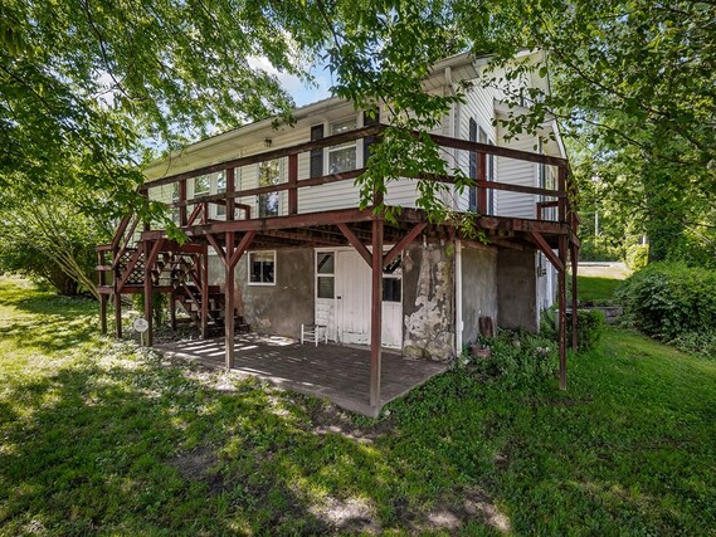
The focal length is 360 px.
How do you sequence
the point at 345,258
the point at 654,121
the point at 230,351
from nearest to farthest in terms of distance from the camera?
the point at 654,121 < the point at 230,351 < the point at 345,258

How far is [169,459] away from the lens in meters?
3.86

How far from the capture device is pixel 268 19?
6.40 meters

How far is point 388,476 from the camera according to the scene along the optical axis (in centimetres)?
354

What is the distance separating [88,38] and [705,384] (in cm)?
1202

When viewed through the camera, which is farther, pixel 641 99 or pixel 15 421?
pixel 15 421

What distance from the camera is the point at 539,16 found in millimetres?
3926

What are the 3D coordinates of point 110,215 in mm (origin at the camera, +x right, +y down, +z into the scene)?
(-2847, -607, 4197)

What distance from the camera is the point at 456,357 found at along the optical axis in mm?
6723

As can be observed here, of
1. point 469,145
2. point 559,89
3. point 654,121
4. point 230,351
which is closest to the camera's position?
point 654,121

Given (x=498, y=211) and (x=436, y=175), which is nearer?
(x=436, y=175)

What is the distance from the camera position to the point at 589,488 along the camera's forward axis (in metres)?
3.37

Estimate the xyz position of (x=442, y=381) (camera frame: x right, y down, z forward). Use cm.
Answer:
(135, 181, 582)

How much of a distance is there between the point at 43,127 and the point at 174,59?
11.0 ft

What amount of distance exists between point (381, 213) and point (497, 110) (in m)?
7.16

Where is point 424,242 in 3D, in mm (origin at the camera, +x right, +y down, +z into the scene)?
(1272, -503, 6955)

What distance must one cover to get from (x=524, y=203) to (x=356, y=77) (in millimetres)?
6536

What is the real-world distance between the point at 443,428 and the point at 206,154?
10.7 m

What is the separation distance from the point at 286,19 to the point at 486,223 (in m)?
4.39

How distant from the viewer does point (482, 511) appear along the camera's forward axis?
122 inches

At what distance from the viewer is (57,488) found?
3356 mm

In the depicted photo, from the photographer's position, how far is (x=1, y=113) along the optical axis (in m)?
4.41

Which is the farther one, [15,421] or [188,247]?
[188,247]
